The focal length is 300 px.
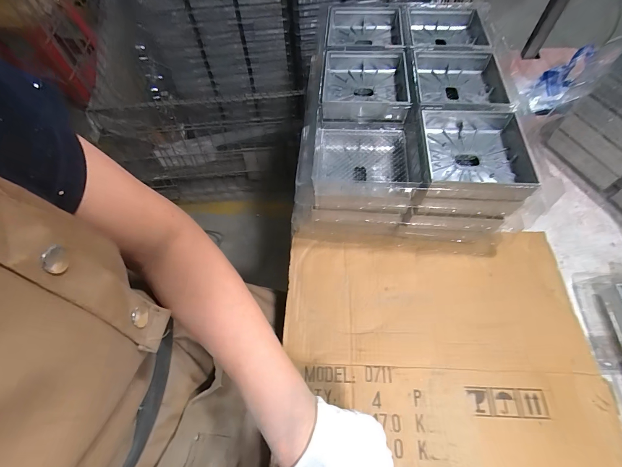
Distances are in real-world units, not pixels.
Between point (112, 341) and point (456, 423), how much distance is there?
1.323ft

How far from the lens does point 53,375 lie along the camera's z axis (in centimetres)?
15.2

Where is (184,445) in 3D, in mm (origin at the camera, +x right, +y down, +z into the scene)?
(-133, 222, 317)

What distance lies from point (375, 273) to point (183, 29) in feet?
3.575

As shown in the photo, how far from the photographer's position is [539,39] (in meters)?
0.753

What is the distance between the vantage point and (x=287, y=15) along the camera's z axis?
999 mm

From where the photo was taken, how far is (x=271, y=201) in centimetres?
141.4

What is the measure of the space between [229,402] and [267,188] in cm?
105.5

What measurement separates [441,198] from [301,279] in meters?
0.238

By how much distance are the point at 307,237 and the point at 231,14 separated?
2.933 ft

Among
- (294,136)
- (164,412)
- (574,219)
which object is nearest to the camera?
(164,412)

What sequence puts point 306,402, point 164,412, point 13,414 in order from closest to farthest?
point 13,414
point 306,402
point 164,412

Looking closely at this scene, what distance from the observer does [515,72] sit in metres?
0.732

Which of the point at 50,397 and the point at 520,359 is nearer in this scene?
the point at 50,397

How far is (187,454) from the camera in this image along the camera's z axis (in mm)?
320

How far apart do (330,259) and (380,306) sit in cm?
10.6

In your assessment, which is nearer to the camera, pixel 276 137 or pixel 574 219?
pixel 574 219

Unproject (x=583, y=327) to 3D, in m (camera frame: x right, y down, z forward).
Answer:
(0.399, 0.138, 0.445)

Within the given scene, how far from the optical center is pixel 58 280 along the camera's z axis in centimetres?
16.6

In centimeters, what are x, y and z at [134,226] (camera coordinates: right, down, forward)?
(-14.8, -0.5, 25.5)

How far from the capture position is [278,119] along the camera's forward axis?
1.093 meters

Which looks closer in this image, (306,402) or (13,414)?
(13,414)

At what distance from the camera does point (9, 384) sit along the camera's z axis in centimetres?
13.5
